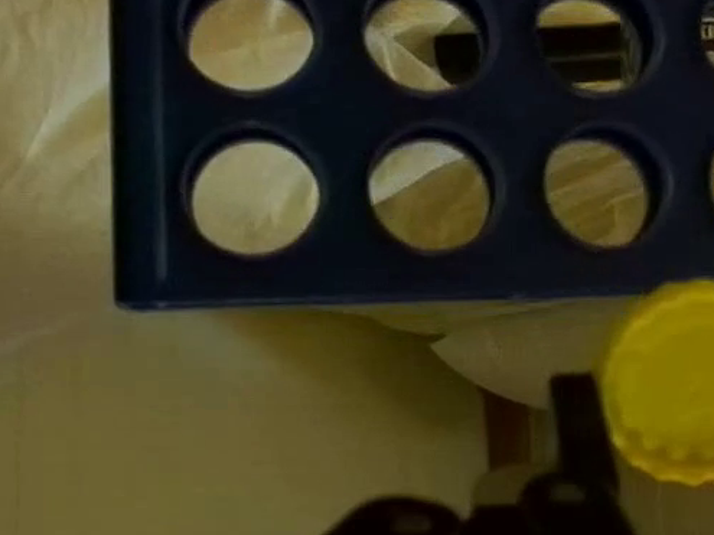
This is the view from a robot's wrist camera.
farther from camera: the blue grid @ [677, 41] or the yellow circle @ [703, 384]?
the blue grid
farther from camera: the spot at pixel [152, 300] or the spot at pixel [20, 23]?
the spot at pixel [20, 23]
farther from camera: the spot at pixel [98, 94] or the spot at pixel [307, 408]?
the spot at pixel [307, 408]
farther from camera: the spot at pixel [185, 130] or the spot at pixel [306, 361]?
the spot at pixel [306, 361]
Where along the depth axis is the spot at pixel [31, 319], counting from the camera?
59.3 centimetres
